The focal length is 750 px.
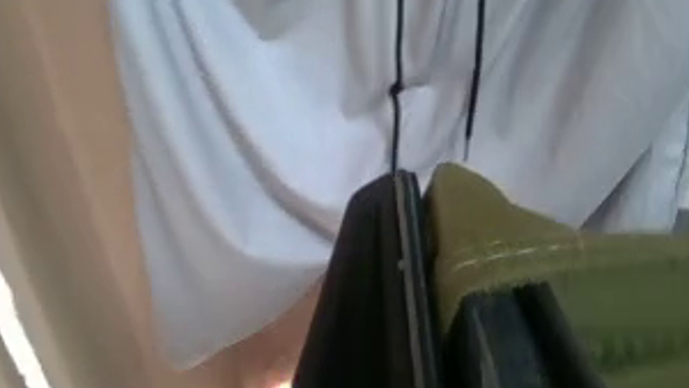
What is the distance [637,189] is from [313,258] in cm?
29.7

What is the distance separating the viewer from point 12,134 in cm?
69.1

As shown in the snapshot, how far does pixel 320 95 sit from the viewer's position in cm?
60.4

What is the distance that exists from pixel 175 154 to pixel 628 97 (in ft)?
1.213

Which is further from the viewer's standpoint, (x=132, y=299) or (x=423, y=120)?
(x=132, y=299)

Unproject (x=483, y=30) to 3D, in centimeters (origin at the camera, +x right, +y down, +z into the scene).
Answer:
(9.1, -10.6, 49.5)

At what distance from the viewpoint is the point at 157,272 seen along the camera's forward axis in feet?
2.606

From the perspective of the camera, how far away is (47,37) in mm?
684

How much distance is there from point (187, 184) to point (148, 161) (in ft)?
0.154

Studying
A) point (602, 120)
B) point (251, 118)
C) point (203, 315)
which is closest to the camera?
point (602, 120)

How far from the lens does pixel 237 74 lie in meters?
0.606

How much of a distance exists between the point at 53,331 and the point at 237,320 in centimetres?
20.8

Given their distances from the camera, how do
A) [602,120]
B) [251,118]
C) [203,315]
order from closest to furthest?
1. [602,120]
2. [251,118]
3. [203,315]

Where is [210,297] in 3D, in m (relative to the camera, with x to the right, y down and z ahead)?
(-0.135, 0.105, 0.765)

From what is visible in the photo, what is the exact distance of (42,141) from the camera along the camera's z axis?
72.7 cm

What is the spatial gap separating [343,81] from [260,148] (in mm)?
92

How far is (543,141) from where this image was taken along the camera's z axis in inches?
19.89

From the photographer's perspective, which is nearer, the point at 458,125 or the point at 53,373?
the point at 458,125

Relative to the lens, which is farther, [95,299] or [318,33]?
[95,299]

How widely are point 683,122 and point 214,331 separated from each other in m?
0.529

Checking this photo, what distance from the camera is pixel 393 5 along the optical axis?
20.81 inches

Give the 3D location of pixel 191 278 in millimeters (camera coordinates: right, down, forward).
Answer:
(-153, 86, 761)

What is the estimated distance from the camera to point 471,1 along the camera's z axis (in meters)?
0.488
